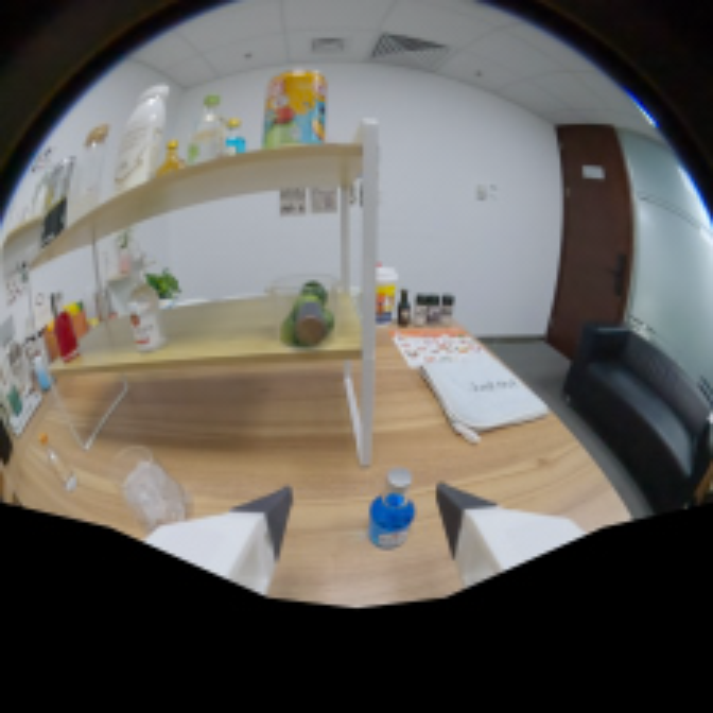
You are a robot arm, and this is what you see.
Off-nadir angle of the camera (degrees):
62 deg
